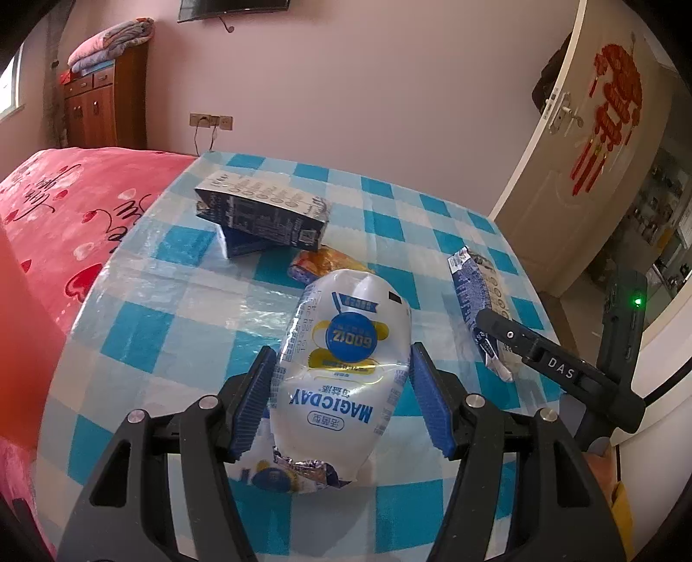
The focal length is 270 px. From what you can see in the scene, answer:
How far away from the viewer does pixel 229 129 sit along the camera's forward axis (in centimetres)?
131.6

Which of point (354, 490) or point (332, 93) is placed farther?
point (332, 93)

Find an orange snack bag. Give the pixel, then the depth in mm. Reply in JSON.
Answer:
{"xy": [320, 263], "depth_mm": 252}

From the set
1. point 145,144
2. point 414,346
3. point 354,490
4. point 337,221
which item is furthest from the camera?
point 145,144

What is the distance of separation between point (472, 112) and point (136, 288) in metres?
1.47

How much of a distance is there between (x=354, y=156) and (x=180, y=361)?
1415mm

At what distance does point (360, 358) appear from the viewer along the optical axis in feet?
0.36

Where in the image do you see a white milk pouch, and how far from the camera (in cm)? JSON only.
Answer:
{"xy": [343, 376], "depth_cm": 10.3}

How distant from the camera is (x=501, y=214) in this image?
988mm

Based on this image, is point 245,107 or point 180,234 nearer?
point 180,234

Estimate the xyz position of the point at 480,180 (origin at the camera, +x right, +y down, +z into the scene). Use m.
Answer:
(0.782, -0.577, 1.278)

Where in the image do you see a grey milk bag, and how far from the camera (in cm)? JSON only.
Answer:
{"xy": [475, 294], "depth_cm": 23.1}

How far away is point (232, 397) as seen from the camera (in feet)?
0.26

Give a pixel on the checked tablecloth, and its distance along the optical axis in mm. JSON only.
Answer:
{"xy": [143, 333], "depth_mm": 167}

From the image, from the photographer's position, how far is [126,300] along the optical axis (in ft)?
0.58

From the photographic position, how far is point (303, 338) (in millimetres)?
113

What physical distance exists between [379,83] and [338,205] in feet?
3.67

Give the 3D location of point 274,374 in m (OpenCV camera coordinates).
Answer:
(-0.029, 0.040, 0.107)

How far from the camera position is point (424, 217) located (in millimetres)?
407

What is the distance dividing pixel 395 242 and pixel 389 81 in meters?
1.17

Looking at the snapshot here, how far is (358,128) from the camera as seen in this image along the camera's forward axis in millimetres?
1230
